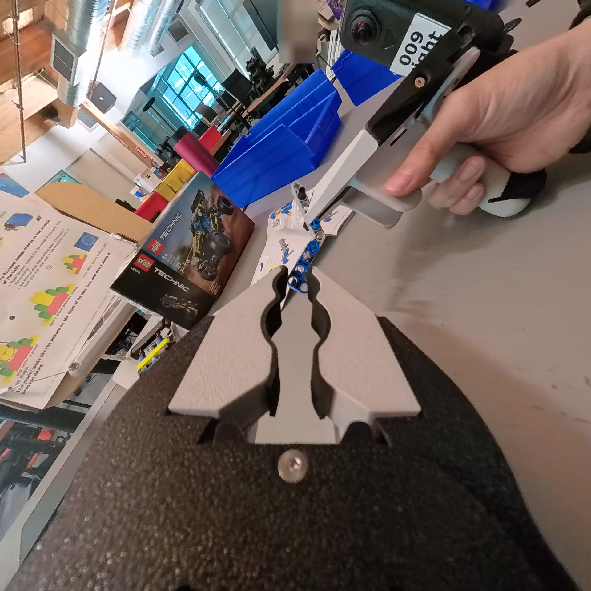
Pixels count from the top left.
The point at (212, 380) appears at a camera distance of 7.2 cm.
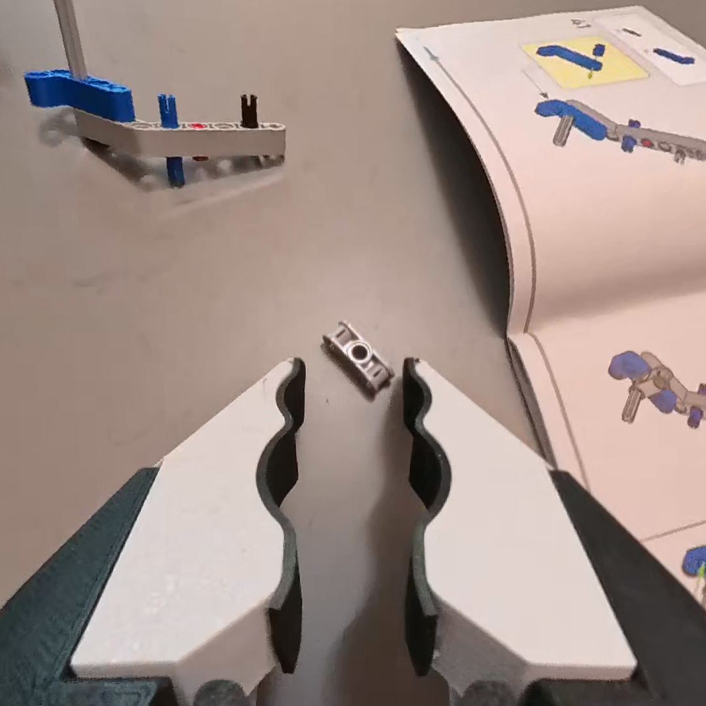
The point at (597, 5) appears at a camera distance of 22.4 cm.
